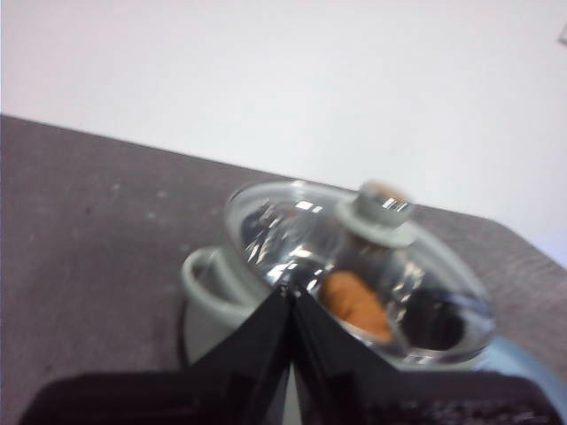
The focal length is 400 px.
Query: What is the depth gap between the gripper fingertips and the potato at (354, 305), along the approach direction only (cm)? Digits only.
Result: 16.9
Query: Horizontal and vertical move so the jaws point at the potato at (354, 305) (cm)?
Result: right 5.3, down 11.6
